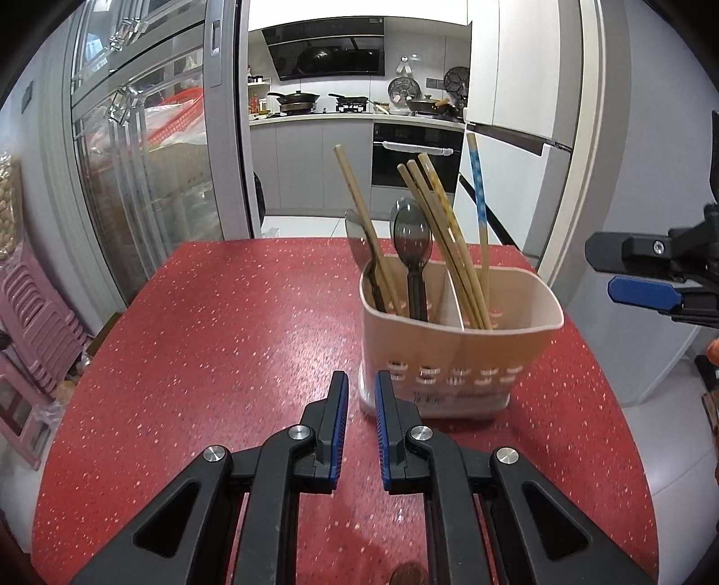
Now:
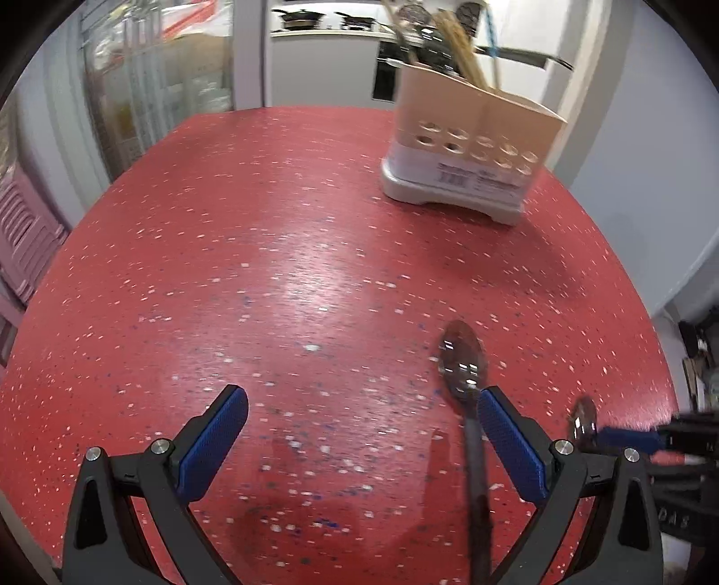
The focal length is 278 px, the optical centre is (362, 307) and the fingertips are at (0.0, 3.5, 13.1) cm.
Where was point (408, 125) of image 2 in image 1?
[376, 362]
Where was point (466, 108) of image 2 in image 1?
[437, 346]
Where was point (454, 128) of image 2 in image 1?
[426, 364]
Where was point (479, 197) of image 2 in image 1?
[458, 407]
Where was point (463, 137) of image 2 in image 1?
[435, 371]
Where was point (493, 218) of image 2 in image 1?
[473, 419]
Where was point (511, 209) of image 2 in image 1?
[494, 408]
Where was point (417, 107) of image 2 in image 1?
[384, 350]
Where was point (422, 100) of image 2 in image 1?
[388, 343]
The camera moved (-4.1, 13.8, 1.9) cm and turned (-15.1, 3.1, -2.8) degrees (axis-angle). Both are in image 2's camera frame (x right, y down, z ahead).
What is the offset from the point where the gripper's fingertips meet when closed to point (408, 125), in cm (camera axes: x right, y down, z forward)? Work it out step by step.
Same point in image 1: (376, 362)
Lens distortion: too large to triangulate
Depth by eye ≈ 19.3 cm
Right of the camera ≈ 3.9 cm
Down from the camera ≈ -15.1 cm
From the fingertips = (right, down, depth) - fingertips = (3.9, -15.1, 19.3) - (0.0, 3.5, 13.1) = (3.9, -18.6, 6.2) cm
If I closed now, would that point be between the fingertips? no
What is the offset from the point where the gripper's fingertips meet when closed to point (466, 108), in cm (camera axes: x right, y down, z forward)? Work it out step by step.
Same point in image 1: (437, 346)
Lens distortion: too large to triangulate
Depth by eye ≈ 16.5 cm
Right of the camera ≈ 8.1 cm
Down from the camera ≈ -15.6 cm
From the fingertips = (right, down, depth) - fingertips = (8.1, -15.6, 16.5) - (0.0, 3.5, 13.1) = (8.1, -19.1, 3.4) cm
If I closed now, would that point be between the fingertips? no
